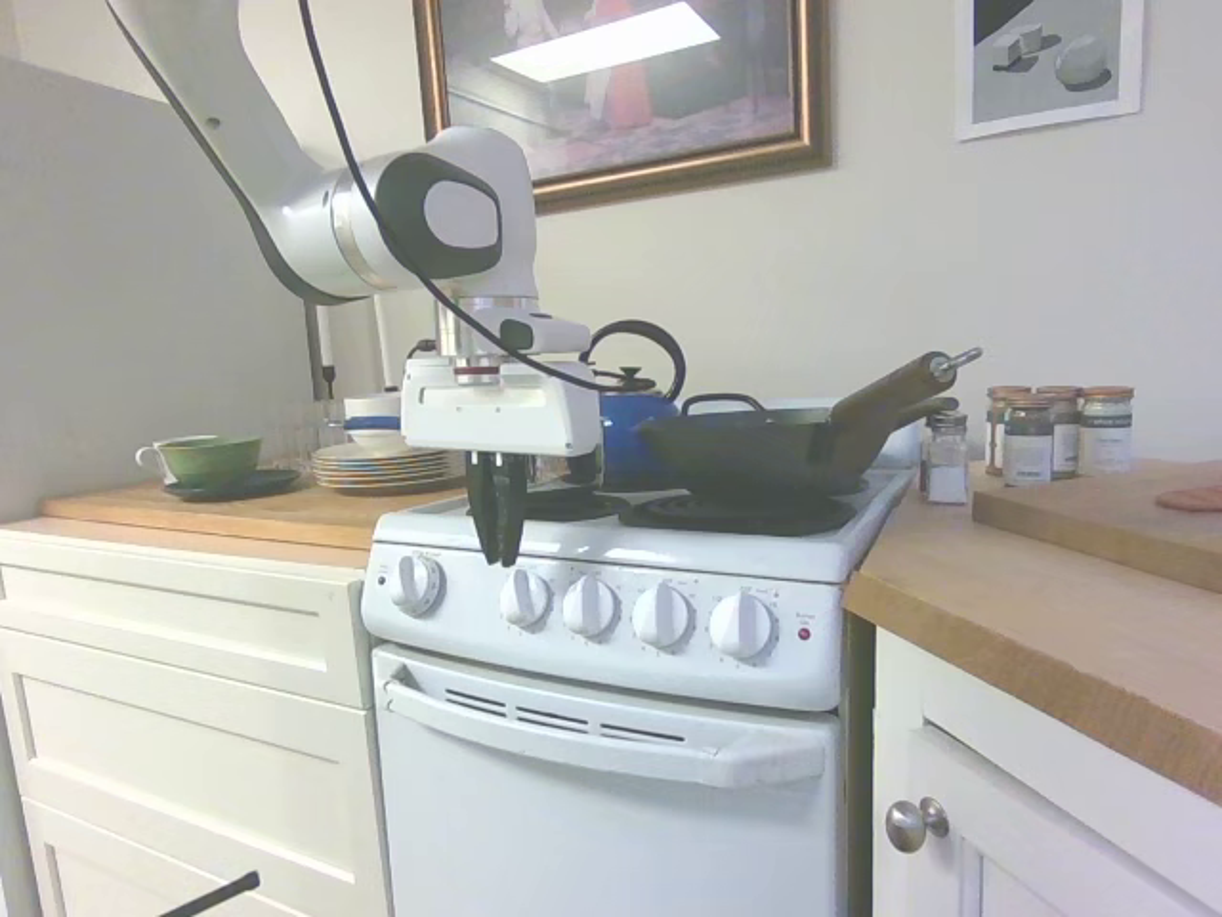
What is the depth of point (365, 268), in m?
0.532
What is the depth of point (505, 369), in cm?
59.2
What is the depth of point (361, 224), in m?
0.508
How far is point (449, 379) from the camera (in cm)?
64.4
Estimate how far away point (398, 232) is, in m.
0.503
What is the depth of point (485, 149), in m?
0.577
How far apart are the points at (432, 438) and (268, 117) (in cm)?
27.1
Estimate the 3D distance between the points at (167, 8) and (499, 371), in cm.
30.5
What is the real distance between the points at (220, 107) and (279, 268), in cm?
11.3
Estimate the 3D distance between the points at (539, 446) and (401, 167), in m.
0.221
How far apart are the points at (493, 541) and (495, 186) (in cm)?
28.6
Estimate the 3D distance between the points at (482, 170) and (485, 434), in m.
0.204
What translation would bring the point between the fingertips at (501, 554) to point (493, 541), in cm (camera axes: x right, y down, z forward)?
-0.5, -1.3, -1.2
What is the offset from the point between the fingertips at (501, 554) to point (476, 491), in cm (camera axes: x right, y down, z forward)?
-2.0, -5.5, -0.7
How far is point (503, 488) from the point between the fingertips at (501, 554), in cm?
6.4
